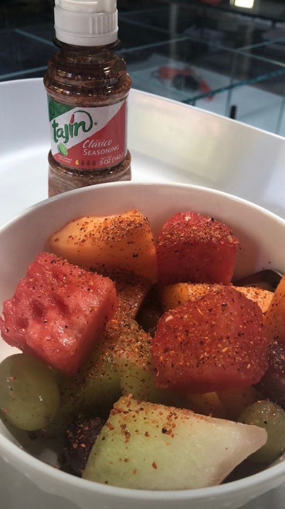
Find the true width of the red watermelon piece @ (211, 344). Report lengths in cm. 3.4
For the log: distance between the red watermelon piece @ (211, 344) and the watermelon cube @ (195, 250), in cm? 4.9
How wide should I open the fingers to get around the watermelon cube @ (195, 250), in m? 0.028
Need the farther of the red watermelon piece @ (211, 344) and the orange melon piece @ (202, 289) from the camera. orange melon piece
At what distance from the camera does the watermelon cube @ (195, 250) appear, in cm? 24.3
